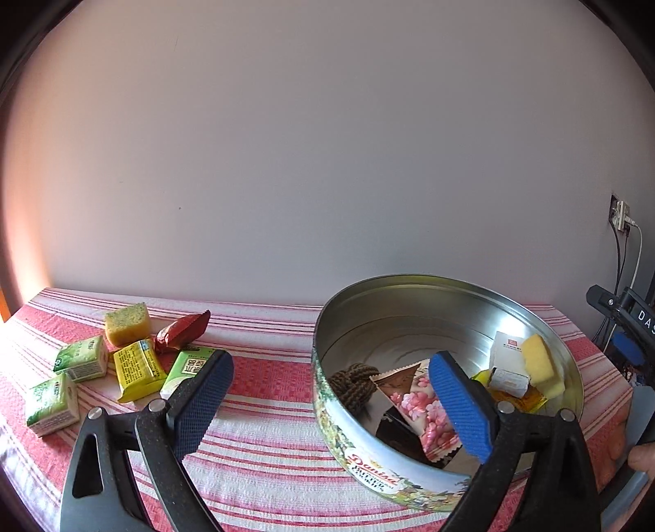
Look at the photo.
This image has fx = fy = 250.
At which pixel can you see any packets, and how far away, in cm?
139,370, 19.7 cm
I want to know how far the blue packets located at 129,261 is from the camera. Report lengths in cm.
not found
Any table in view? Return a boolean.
true
